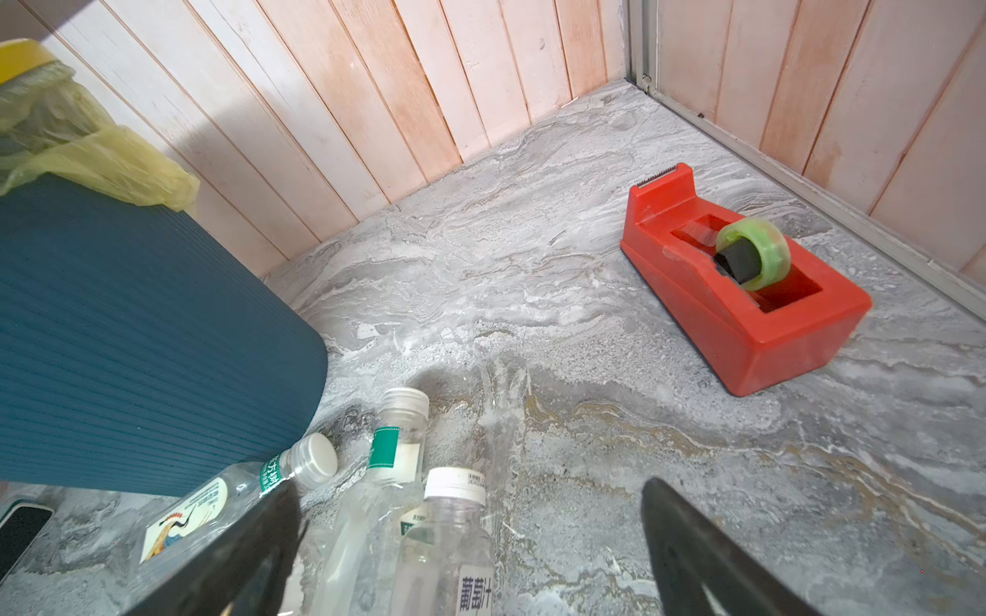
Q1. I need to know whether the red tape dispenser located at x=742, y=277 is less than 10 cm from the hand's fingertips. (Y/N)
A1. N

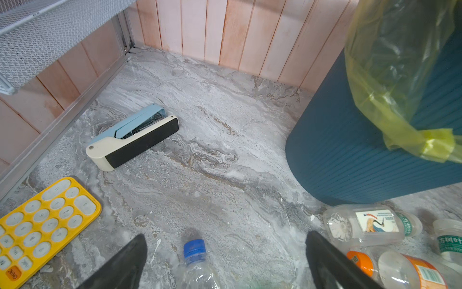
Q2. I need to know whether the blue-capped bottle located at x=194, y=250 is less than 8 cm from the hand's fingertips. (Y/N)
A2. N

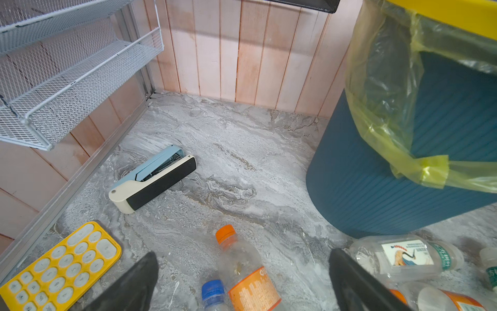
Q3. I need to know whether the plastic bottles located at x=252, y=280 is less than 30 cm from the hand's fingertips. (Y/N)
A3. Y

